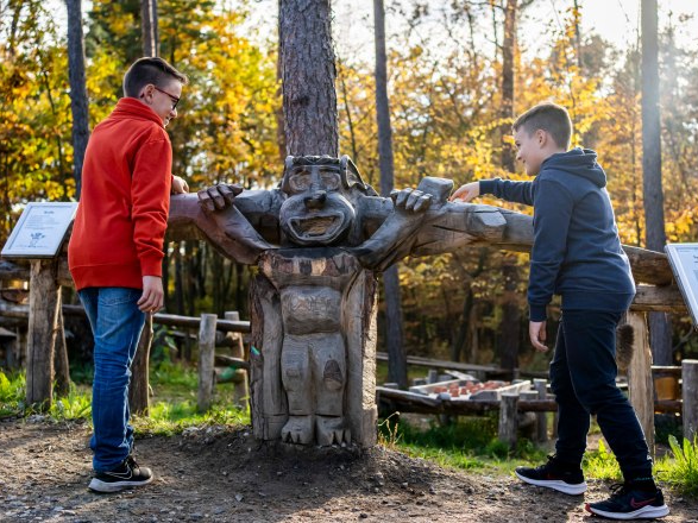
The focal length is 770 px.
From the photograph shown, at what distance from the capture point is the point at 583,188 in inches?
156

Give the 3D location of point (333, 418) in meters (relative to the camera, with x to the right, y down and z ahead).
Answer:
(-0.09, 0.95, 4.67)

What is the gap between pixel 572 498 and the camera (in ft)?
14.3

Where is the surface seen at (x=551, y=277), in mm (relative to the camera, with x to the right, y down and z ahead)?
(1003, 80, 3830)

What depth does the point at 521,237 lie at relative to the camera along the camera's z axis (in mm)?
5137

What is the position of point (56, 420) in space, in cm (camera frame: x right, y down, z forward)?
(-226, 122, 599)

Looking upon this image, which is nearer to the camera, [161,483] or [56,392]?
[161,483]

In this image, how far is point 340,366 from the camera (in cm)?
463

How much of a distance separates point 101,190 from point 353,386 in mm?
1876

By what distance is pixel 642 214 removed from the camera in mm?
14002

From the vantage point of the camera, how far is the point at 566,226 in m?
3.88

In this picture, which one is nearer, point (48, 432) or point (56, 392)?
point (48, 432)

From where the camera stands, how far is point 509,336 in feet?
52.9

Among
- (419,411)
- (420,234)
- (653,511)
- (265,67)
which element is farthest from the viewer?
(265,67)

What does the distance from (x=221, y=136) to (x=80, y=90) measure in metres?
5.97

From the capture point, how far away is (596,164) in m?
4.12

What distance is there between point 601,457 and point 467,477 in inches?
62.9

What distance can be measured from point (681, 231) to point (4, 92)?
11884 mm

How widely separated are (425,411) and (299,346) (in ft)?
19.1

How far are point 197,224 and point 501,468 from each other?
4008 mm

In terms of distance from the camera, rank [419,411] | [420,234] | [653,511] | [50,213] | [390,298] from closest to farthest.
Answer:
1. [653,511]
2. [420,234]
3. [50,213]
4. [419,411]
5. [390,298]

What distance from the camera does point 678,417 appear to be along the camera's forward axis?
37.9 feet

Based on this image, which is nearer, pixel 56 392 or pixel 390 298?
pixel 56 392
